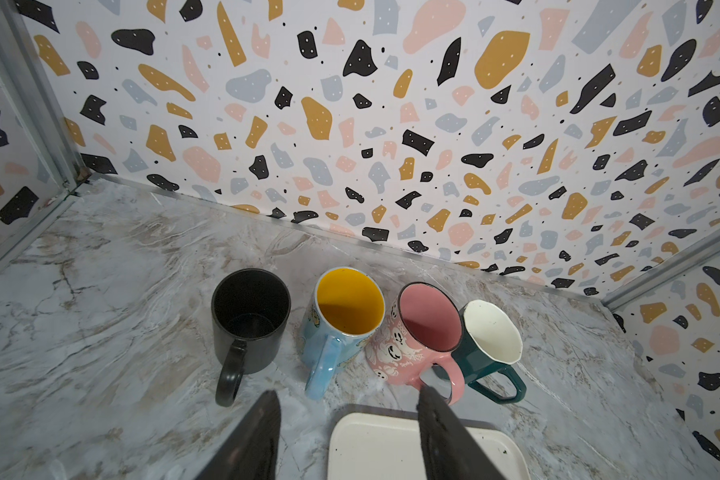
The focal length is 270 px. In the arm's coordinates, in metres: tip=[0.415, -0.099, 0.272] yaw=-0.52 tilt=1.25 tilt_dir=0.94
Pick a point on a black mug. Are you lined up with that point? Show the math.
Black mug: at (249, 320)
Going straight down, the gripper lands: below the picture
Offset right in the picture ≈ -0.057 m
Offset up in the picture ≈ 0.166 m
Picture right, in the arm's axes = (cos(yaw), sin(yaw)) = (cos(-0.52), sin(-0.52)) = (0.868, -0.497)
Picture up, in the arm's axes = (-sin(yaw), cos(yaw)) = (0.497, 0.868)
Move = offset right * picture right + offset up * picture up = -0.057 * (0.868, -0.497) + 0.166 * (0.497, 0.868) = (0.033, 0.172) m
Target = tip + move = (0.415, -0.099) + (0.033, 0.172) = (0.448, 0.073) m
Length of the move = sqrt(0.033^2 + 0.172^2) = 0.175 m
Lined up (within 0.02 m)? 0.175 >= 0.02, so no
